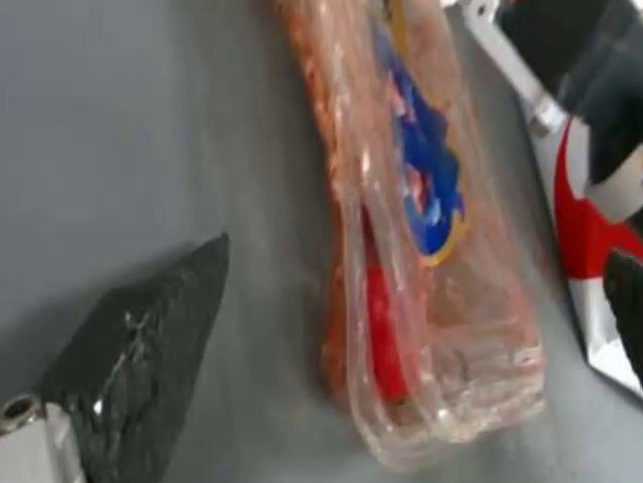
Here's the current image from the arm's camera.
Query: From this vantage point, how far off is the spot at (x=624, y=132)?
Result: That's 146 mm.
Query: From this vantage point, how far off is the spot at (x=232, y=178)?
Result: That's 150 mm.
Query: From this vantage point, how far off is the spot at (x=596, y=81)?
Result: That's 136 mm.
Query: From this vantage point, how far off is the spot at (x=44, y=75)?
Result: That's 119 mm.
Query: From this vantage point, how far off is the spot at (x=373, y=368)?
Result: That's 134 mm.
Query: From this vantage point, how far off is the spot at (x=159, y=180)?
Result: That's 132 mm.
